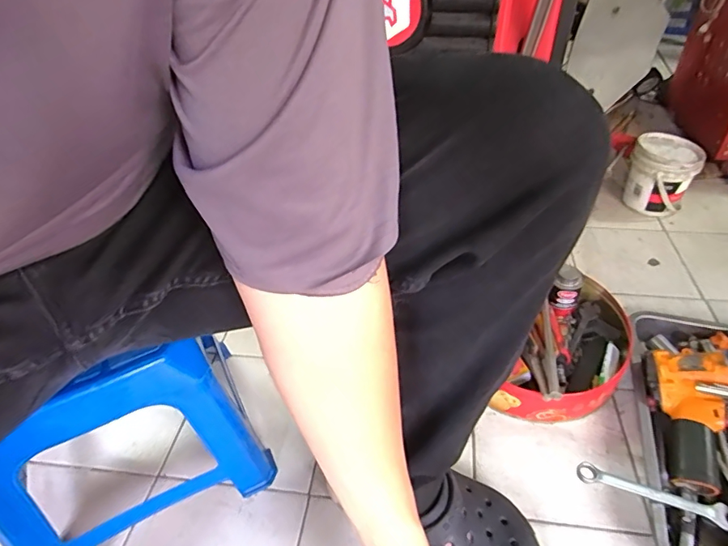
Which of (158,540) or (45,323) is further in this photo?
(158,540)

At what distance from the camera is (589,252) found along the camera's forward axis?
34.97 inches

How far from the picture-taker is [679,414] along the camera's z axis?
1.861 feet

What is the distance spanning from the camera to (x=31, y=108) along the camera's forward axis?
0.158 m

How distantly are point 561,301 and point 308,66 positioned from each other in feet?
2.119

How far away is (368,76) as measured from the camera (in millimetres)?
231

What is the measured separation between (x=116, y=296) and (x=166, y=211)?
6.7 cm

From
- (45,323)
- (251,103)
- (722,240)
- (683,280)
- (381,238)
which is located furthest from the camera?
(722,240)

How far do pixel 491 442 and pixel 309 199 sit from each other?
0.509 metres

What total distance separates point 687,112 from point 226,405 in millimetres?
1302

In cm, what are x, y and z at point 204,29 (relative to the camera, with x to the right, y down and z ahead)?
(-6.0, -9.2, 17.9)

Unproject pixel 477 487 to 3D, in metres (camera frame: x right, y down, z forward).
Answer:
(0.129, 0.244, 0.529)

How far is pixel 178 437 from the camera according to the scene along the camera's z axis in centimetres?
61.8

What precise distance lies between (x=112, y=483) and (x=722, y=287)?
3.247 ft

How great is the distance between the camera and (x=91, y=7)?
0.150 metres

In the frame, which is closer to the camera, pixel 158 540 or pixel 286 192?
pixel 286 192

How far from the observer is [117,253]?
306 millimetres

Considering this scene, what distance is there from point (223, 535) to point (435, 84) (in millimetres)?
534

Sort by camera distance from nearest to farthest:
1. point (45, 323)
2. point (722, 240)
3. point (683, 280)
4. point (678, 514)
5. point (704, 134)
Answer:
point (45, 323) < point (678, 514) < point (683, 280) < point (722, 240) < point (704, 134)

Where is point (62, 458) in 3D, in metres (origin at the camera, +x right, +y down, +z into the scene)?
(-0.392, 0.241, 0.622)

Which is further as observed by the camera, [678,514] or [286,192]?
[678,514]

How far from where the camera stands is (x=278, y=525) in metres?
0.550

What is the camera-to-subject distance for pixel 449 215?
261 millimetres
